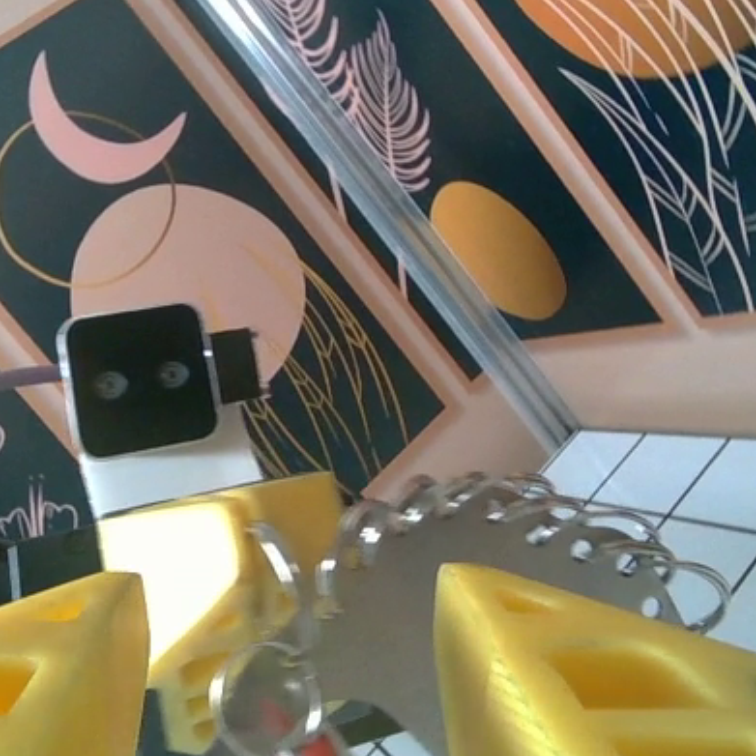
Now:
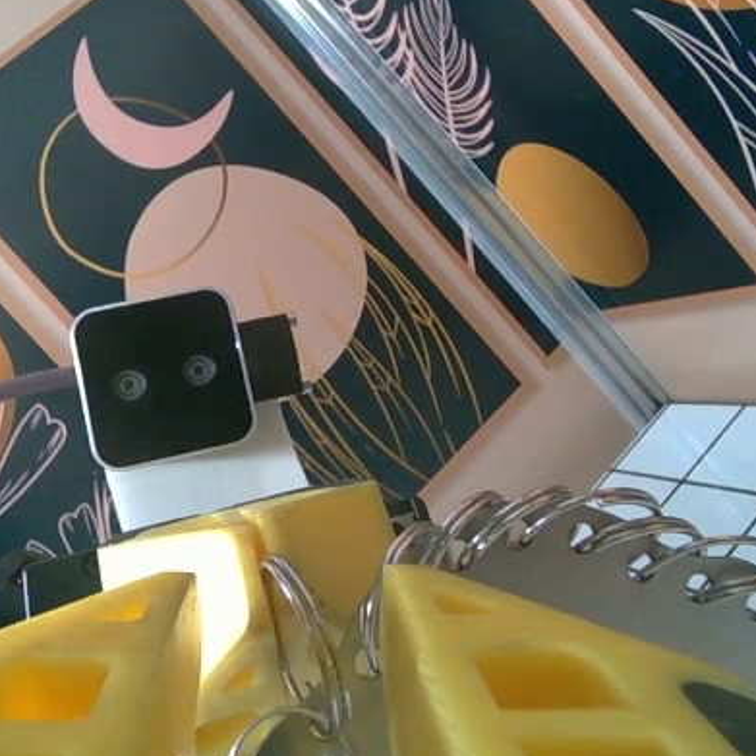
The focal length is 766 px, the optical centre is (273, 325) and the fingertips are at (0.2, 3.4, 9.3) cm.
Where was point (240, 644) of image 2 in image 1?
[229, 592]
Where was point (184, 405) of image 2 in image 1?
[158, 404]
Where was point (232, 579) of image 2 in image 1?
[222, 541]
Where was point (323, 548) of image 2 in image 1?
[292, 521]
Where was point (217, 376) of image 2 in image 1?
[188, 380]
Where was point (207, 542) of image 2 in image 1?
[198, 513]
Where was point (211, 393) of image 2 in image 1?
[182, 395]
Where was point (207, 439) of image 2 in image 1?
[176, 436]
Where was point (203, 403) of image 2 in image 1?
[175, 403]
